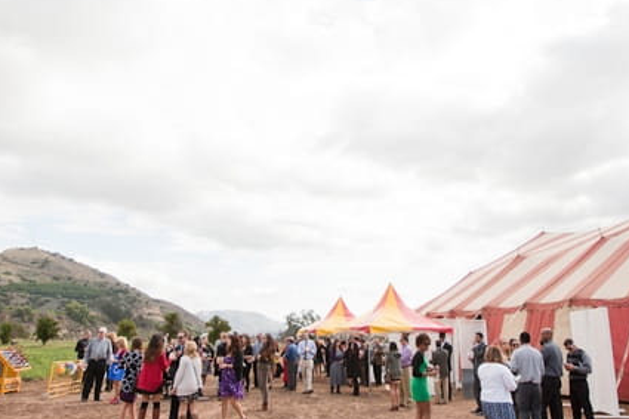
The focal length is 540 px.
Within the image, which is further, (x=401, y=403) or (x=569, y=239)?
(x=569, y=239)

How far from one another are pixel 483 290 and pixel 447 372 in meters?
5.65

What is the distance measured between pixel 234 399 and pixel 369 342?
539 inches

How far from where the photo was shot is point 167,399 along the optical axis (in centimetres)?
1156

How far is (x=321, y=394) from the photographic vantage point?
15.3 metres

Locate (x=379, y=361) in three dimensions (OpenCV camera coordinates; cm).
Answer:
(208, 480, 1696)

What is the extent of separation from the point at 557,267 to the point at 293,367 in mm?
8326

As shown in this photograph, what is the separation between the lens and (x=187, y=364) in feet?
26.2

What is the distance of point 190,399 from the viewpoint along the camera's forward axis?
8.06m

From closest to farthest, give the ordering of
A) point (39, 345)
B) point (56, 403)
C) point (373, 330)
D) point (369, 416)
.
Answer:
point (369, 416) → point (56, 403) → point (373, 330) → point (39, 345)

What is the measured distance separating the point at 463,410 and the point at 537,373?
4.63m

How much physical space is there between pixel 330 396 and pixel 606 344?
7.37 metres

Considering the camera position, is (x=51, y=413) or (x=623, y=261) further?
(x=623, y=261)

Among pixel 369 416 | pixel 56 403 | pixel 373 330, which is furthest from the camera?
pixel 373 330

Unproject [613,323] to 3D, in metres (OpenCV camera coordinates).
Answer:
(6.83, 2.60, 11.96)

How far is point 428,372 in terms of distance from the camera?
6666mm

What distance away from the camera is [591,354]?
1033 centimetres

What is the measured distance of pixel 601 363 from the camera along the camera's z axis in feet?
33.5

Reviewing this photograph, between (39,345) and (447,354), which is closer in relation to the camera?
(447,354)

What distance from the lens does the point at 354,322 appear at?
17607 millimetres

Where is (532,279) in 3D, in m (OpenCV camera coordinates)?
(6.55, 2.09, 15.84)

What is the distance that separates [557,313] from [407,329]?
392 centimetres

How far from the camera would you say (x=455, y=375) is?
15.7 meters
